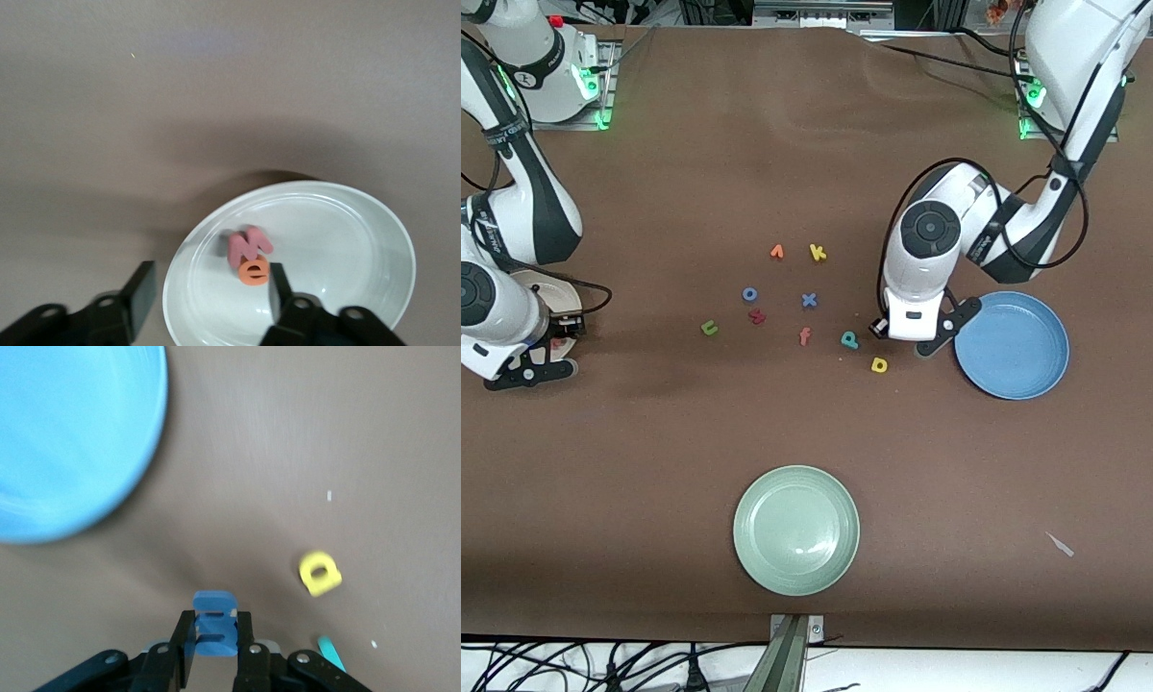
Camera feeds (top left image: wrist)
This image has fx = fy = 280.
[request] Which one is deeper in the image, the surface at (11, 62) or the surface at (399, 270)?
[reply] The farther one is the surface at (399, 270).
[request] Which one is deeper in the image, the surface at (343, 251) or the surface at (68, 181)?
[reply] The farther one is the surface at (343, 251).
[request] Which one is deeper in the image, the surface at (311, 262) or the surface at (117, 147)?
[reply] The farther one is the surface at (311, 262).
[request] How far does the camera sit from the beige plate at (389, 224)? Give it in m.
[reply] The depth is 0.21 m.
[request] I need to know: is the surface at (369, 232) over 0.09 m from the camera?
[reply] yes
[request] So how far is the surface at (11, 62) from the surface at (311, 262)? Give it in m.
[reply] Somewhere around 0.25 m.
